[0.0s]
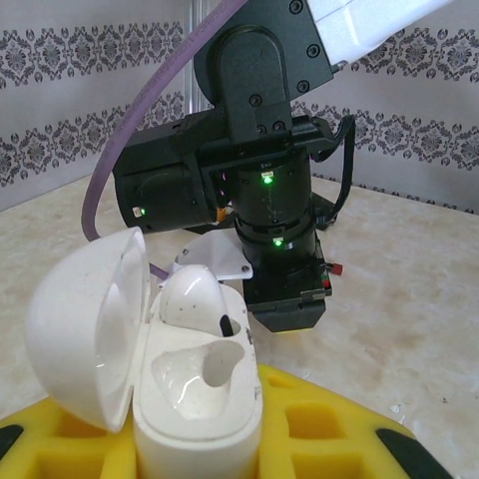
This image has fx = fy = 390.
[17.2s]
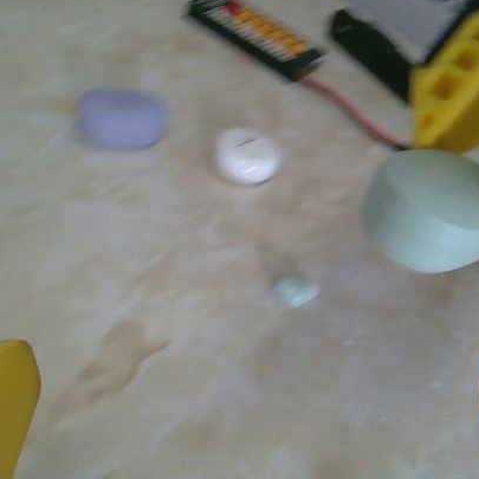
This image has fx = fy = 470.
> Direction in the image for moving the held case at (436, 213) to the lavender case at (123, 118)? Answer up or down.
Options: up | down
up
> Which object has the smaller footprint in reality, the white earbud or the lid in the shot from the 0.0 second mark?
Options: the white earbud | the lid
the white earbud
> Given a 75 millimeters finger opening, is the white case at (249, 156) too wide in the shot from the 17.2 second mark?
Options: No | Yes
No
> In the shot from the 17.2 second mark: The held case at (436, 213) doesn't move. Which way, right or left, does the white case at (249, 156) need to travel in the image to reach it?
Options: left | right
right
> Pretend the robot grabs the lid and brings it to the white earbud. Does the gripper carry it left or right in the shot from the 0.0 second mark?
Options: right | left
right
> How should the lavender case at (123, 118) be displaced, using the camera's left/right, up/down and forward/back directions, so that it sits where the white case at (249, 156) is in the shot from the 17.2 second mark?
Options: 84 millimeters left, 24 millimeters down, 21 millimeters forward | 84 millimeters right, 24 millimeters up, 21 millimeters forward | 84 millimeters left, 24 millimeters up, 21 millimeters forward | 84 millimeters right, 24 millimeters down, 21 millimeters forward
84 millimeters right, 24 millimeters down, 21 millimeters forward
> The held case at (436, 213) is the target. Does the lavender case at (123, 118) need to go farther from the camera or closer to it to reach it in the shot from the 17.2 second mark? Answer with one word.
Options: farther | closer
closer
